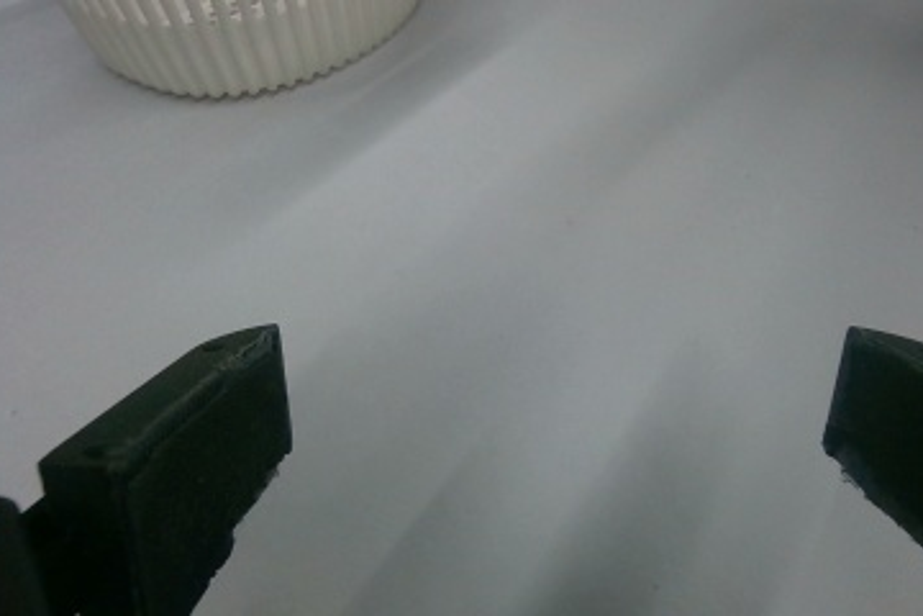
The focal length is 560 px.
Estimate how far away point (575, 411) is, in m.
0.149
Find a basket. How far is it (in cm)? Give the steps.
Location: (239, 42)
Edges: (91, 48), (375, 48)
Size in pixels = 375 - 91 = 284 px
Actual size ≈ 10.7 cm
Depth = focal length × actual size / size in pixels = 560 × 10.7 / 284 = 21.1 cm
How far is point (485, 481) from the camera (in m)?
0.137
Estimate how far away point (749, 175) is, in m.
0.209
